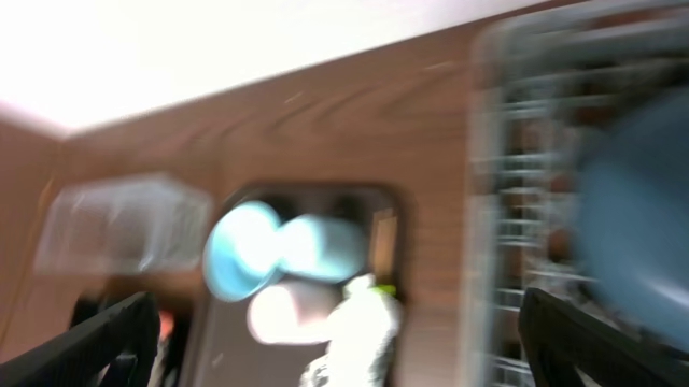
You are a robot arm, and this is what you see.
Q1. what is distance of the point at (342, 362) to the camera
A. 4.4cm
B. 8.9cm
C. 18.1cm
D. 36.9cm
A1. D

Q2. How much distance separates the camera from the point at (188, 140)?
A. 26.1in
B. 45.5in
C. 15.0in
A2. A

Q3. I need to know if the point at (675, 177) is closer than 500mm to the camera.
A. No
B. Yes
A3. B

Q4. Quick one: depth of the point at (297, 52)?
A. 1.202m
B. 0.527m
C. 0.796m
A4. B

